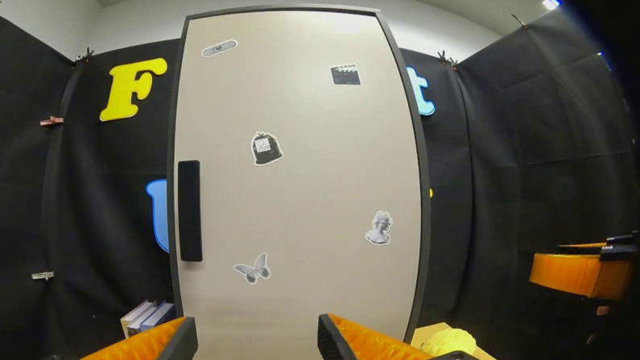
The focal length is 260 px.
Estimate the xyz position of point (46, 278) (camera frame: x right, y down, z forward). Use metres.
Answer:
(-1.022, 0.429, 0.486)

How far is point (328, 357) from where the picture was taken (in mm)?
107

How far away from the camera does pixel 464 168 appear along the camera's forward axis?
0.952 metres

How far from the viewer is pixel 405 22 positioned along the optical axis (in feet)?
3.579

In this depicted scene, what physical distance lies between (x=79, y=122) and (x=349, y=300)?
46.14 inches

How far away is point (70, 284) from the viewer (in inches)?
22.54

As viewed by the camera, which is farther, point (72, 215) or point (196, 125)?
point (72, 215)

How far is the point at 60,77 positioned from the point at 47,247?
0.894m

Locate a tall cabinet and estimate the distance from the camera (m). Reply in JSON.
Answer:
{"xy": [298, 210], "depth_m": 0.350}

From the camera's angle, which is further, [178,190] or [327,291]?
[327,291]

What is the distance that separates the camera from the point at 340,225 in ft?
1.168

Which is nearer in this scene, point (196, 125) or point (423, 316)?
point (196, 125)

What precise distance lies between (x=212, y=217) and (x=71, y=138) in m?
0.935

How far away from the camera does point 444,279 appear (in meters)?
0.904

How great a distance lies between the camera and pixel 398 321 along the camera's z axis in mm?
349

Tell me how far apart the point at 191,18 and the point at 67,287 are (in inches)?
46.22

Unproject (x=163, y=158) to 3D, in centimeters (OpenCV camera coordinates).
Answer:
(-52.3, -9.3, 75.5)

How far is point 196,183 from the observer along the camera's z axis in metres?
0.309
